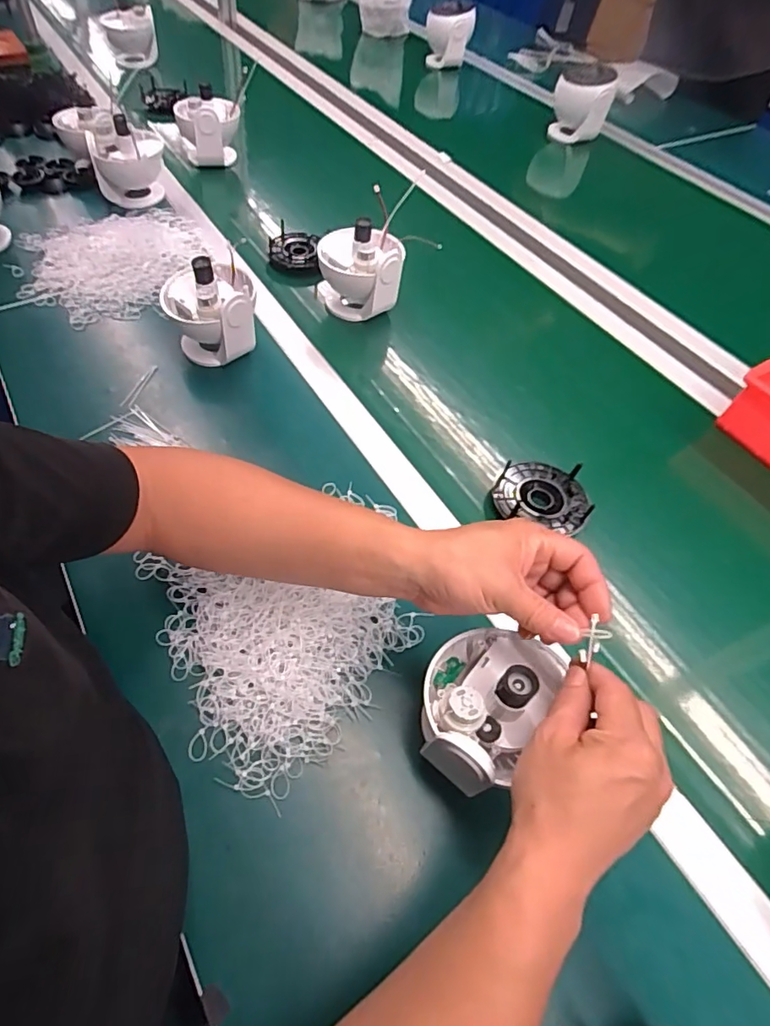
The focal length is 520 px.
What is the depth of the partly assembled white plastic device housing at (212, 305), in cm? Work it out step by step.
Opposite edges: (205, 255), (205, 367)
Actual size ≈ 14.3 cm
Size in pixels = 367 - 255 = 112 px
Distance = focal length × actual size / size in pixels = 520 × 14.3 / 112 = 66.4 cm
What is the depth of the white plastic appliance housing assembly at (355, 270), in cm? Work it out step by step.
Opposite edges: (361, 217), (361, 322)
Actual size ≈ 15.0 cm
Size in pixels = 322 - 217 = 105 px
Distance = focal length × actual size / size in pixels = 520 × 15.0 / 105 = 74.3 cm
